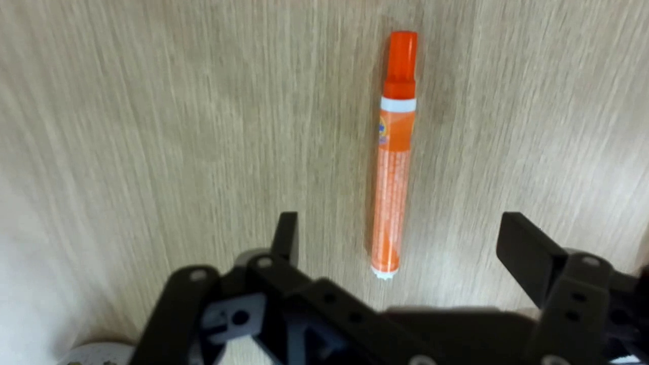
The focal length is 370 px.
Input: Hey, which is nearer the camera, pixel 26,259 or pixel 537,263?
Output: pixel 537,263
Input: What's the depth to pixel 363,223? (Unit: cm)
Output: 20.7
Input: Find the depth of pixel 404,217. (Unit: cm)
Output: 20.5
